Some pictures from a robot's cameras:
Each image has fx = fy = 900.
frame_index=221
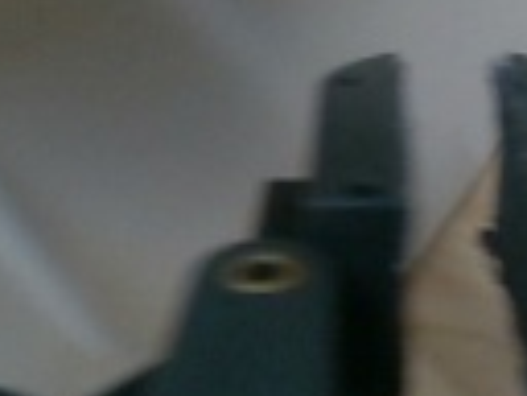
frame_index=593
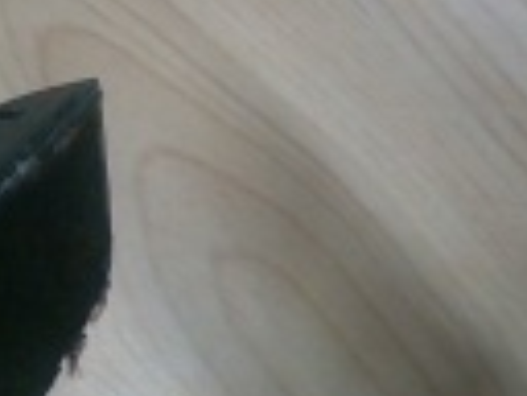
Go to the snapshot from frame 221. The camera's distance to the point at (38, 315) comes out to 9.0 centimeters.
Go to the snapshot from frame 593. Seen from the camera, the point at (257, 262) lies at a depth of 14.7 centimeters.
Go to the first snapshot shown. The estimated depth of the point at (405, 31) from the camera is 12.5 centimeters.
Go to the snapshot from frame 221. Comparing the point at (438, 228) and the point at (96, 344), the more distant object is the point at (438, 228).
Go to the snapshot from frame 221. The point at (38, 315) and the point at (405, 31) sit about 6.5 centimeters from each other.
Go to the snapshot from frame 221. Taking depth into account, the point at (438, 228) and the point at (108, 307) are 9.2 centimeters apart.
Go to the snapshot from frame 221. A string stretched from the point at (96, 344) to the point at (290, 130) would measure 2.9 centimeters.
